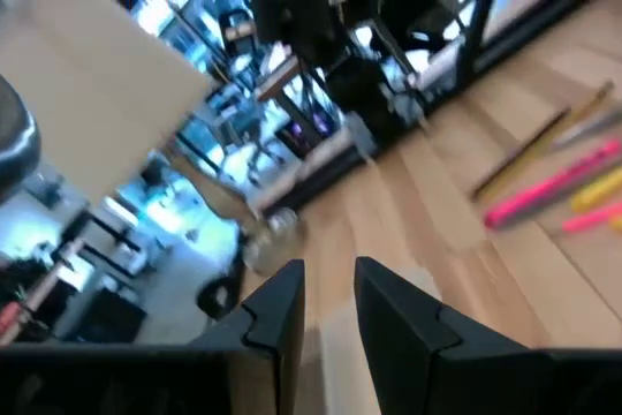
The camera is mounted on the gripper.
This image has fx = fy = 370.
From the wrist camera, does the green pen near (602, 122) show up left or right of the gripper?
right
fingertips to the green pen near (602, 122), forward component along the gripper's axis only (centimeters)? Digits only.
28.9
